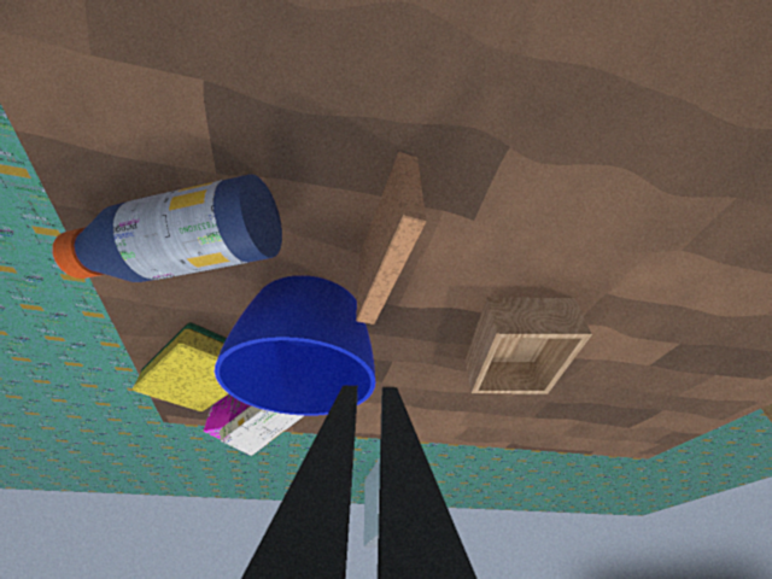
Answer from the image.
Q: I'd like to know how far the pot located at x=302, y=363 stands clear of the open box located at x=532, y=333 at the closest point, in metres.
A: 0.093 m
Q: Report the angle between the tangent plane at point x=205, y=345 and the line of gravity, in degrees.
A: 1 deg
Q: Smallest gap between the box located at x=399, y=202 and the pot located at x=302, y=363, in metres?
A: 0.023 m
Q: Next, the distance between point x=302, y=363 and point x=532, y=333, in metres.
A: 0.195 m
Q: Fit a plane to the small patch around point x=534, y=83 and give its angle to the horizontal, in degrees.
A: 0 deg
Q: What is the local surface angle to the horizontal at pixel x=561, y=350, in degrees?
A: 90 deg
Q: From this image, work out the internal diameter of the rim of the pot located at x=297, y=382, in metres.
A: 0.107 m
